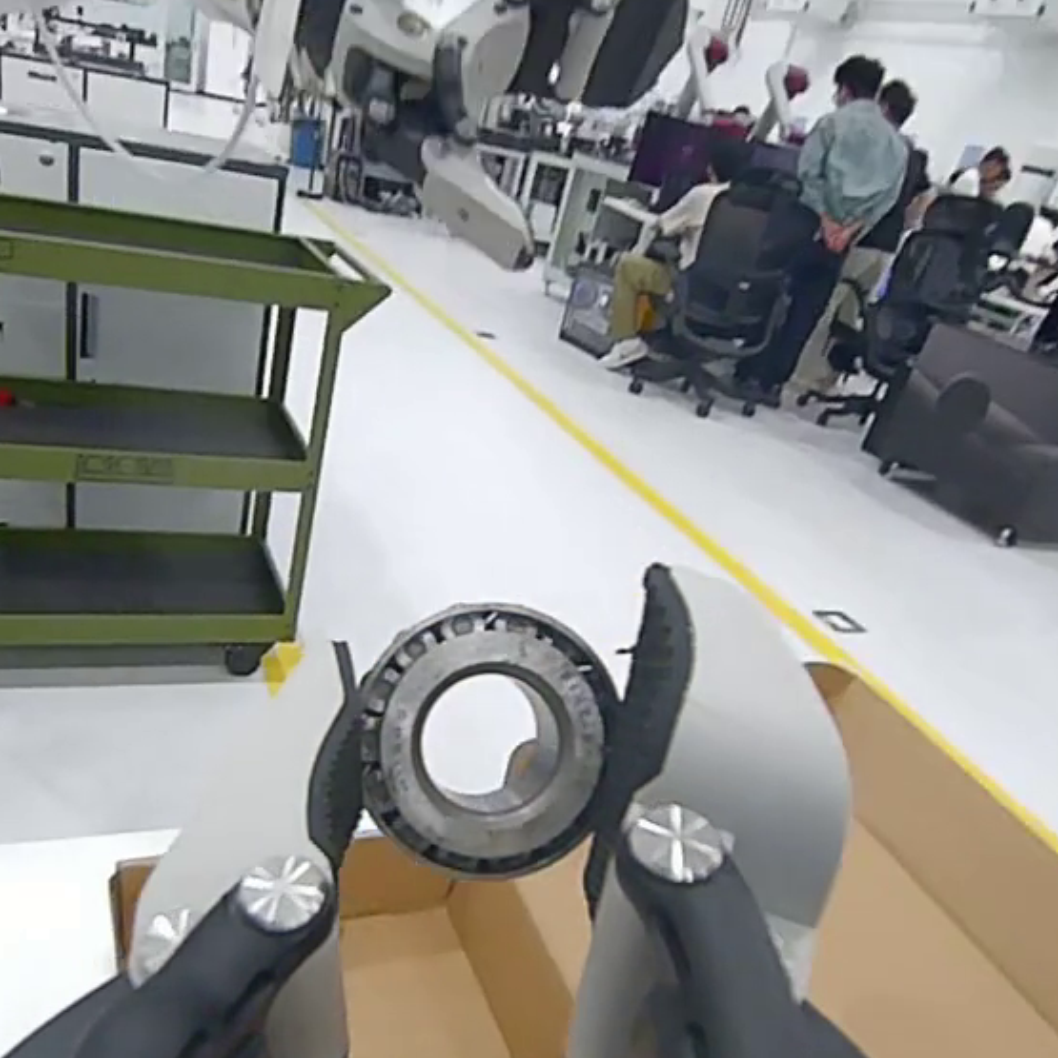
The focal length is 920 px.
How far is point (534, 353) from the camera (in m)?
3.998
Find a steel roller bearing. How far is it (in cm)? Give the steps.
Location: (498, 834)
Edges: (451, 870), (507, 609)
Apparent size = sqrt((507 - 451)**2 + (870 - 609)**2) = 267 px
Physical size ~ 3.5 cm
Depth = focal length * physical size / apparent size = 920 * 3.5 / 267 = 12.1 cm
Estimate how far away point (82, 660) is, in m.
1.689
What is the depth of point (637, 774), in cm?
10.3
